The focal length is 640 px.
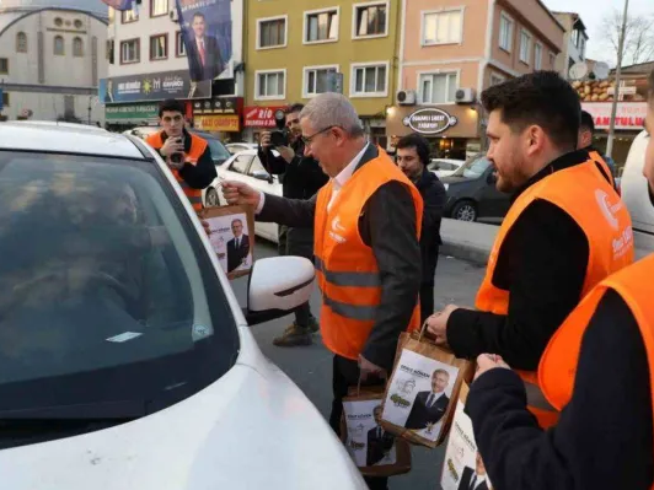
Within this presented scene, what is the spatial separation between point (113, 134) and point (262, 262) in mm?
917

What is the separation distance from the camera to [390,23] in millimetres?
27042

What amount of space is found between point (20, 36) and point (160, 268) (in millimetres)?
63067

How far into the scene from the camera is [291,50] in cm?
2987

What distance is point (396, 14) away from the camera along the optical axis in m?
26.9

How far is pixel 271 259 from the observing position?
2.22 m

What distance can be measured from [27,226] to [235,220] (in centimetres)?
149

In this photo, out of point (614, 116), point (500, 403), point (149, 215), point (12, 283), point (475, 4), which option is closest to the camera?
point (500, 403)

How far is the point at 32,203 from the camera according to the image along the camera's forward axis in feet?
6.24

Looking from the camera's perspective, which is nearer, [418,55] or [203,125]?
[418,55]

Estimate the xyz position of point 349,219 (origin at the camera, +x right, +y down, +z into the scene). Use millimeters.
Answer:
(84, -95, 2362)

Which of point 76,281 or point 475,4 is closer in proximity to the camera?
point 76,281

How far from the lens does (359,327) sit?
2.43 m

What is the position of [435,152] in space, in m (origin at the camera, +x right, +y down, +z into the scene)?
(4.33, -3.67, 25.56)

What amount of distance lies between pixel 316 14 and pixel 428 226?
26.8 m

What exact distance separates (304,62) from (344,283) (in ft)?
93.1

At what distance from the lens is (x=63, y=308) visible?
1.67 meters

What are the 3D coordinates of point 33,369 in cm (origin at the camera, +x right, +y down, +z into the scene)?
(-67, 28, 146)

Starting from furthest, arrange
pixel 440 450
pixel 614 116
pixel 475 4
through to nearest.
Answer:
1. pixel 475 4
2. pixel 614 116
3. pixel 440 450

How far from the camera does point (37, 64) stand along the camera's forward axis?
56.4 m

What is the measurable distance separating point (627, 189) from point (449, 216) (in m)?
8.67

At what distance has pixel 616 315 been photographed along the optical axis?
872 millimetres

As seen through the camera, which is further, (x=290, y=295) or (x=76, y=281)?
(x=290, y=295)
